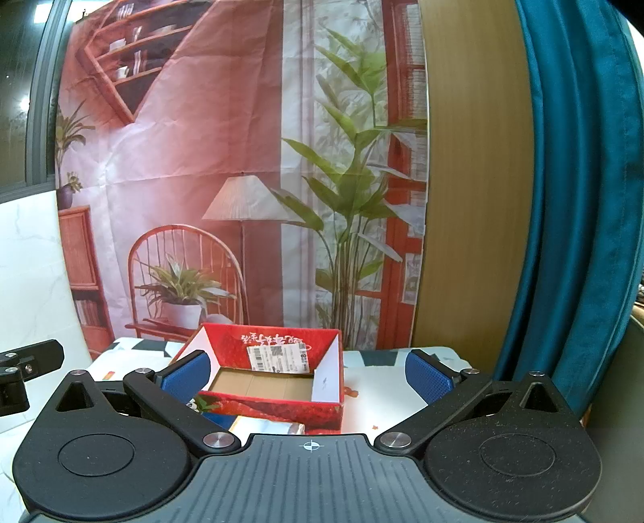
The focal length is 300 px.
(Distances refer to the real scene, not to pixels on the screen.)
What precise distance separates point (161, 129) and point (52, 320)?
0.981 meters

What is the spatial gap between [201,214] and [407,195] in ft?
1.898

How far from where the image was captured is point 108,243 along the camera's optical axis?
2.781 feet

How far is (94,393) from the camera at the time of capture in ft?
0.214

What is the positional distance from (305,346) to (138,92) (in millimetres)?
889

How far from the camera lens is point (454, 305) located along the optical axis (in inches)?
31.25

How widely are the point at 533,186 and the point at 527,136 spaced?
0.139 metres

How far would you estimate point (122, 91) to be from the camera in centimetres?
67.8

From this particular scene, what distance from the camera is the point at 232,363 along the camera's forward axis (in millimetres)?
672

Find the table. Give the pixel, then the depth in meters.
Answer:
(382, 386), 0.640 meters

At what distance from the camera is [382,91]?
67.0 cm

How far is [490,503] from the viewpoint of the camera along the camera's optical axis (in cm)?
3.3

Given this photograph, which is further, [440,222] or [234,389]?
[440,222]

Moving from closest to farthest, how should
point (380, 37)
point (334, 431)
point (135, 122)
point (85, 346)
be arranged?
point (334, 431)
point (380, 37)
point (135, 122)
point (85, 346)

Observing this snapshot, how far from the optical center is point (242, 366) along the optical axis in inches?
26.43

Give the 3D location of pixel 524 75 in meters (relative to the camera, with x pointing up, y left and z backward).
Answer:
(0.531, -0.556, -0.490)

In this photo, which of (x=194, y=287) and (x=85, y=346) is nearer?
(x=194, y=287)

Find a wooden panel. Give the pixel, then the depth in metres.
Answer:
[463, 181], 0.685 metres

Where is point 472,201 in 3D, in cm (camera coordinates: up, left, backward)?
(20.7, -42.3, -68.6)
